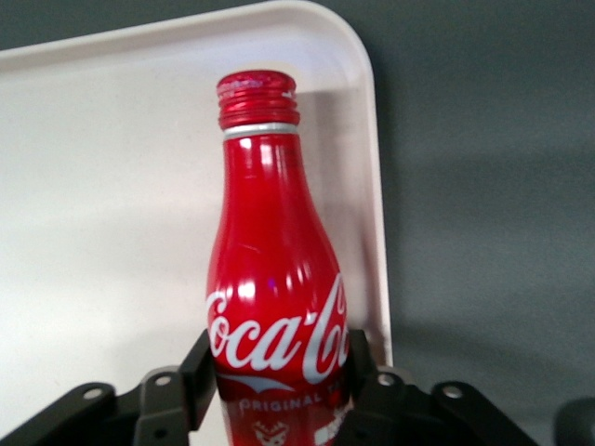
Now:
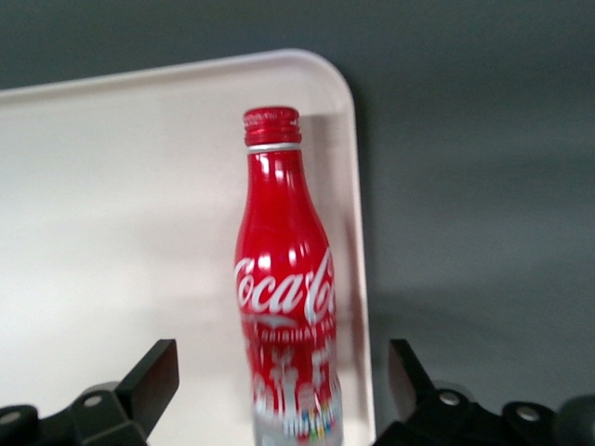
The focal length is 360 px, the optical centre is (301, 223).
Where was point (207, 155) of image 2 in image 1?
[178, 148]
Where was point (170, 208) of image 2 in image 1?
[132, 218]
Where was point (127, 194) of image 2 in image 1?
[77, 200]
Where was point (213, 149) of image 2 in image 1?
[185, 139]
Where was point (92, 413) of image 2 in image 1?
on the gripper
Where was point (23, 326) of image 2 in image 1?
out of view
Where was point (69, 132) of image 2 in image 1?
[0, 120]
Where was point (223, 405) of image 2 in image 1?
out of view
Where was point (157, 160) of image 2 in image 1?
[114, 155]
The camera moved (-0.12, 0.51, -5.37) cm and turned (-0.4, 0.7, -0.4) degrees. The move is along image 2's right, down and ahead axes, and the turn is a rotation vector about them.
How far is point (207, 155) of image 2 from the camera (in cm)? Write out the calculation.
Same point in image 1: (178, 148)
Lens distortion: small
Corrected for the turn = (178, 148) rotated by (0.4, -0.7, 0.4) degrees = (173, 144)
Parallax in x = 173 − 207 = -34 px
Pixels from centre = 173 − 301 = -128 px
Depth = (focal length × move right − pixels from centre × move ahead) ÷ parallax = (360 × (-0.12) − (-128) × (-5.37)) ÷ (-34) = (-43.2 − 687.36) ÷ (-34) = -730.56 ÷ (-34) = 21.5 cm
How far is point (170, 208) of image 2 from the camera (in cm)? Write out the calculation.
Same point in image 1: (132, 218)
Lens distortion: small
Corrected for the turn = (132, 218) rotated by (0.4, -0.7, 0.4) degrees = (127, 214)
Parallax in x = 127 − 170 = -43 px
Pixels from centre = 127 − 301 = -174 px
Depth = (focal length × move right − pixels from centre × move ahead) ÷ parallax = (360 × (-0.12) − (-174) × (-5.37)) ÷ (-43) = (-43.2 − 934.38) ÷ (-43) = -977.58 ÷ (-43) = 22.7 cm
